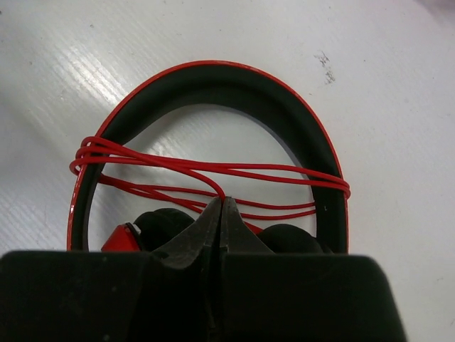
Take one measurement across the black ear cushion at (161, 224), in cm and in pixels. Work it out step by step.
Real span ≈ 2.8 cm
Edge pixels: (140, 236), (184, 212)
Apparent span = √((184 − 140)² + (236 − 212)²) = 50 px
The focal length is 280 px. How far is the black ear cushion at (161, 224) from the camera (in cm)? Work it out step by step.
Depth = focal length × real span / apparent span = 280 × 2.8 / 50 = 15.7 cm
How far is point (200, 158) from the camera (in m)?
0.206
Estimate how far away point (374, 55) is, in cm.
23.8
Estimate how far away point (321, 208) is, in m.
0.216
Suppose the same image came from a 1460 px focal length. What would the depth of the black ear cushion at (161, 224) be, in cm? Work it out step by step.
Depth = focal length × real span / apparent span = 1460 × 2.8 / 50 = 81.8 cm
